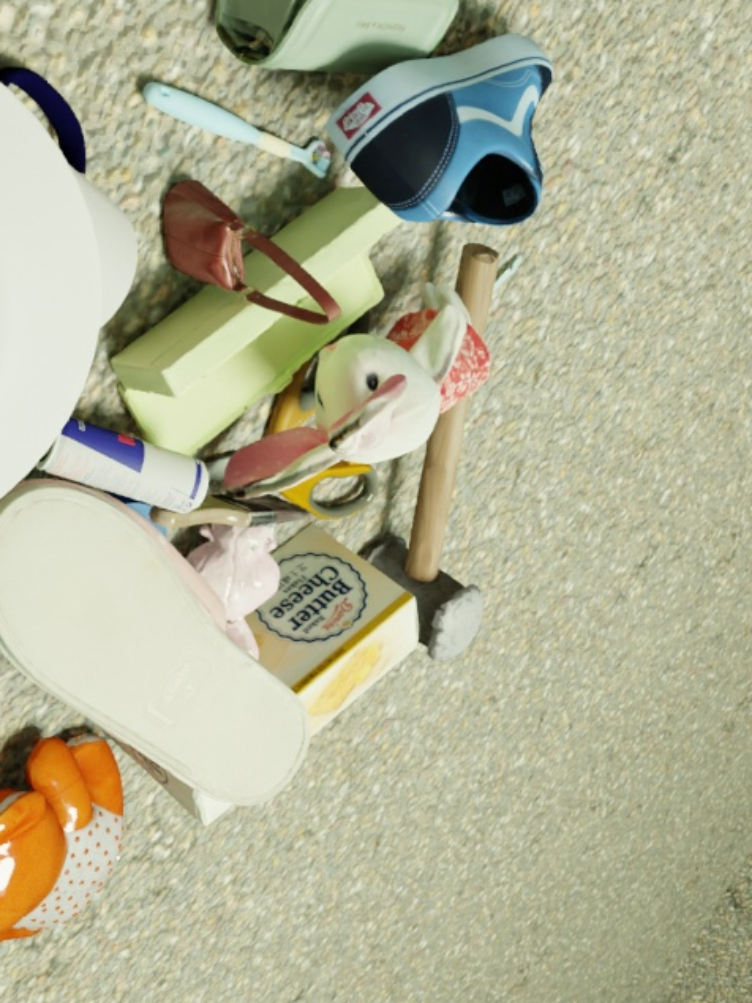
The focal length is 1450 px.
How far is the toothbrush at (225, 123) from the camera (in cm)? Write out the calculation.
Opposite edges: (142, 86), (330, 163)
Real size parallel to the image plane ≈ 10.8 cm
Size in pixels = √((330 − 142)² + (163 − 86)²) = 203 px
Depth = focal length × real size ÷ size in pixels = 1450 × 10.8 ÷ 203 = 77.1 cm
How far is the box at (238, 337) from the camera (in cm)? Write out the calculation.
Opposite edges: (135, 422), (400, 219)
Real size parallel to the image plane ≈ 19.3 cm
Size in pixels = √((400 − 135)² + (422 − 219)²) = 334 px
Depth = focal length × real size ÷ size in pixels = 1450 × 19.3 ÷ 334 = 83.8 cm
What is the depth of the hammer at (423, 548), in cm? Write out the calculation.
Opposite edges: (468, 243), (449, 659)
Real size parallel to the image plane ≈ 29.6 cm
Size in pixels = √((468 − 449)² + (659 − 243)²) = 416 px
Depth = focal length × real size ÷ size in pixels = 1450 × 29.6 ÷ 416 = 103.2 cm
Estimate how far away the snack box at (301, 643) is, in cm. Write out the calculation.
Opposite edges: (375, 565), (161, 781)
Real size parallel to the image plane ≈ 20.7 cm
Size in pixels = √((375 − 161)² + (781 − 565)²) = 304 px
Depth = focal length × real size ÷ size in pixels = 1450 × 20.7 ÷ 304 = 98.7 cm
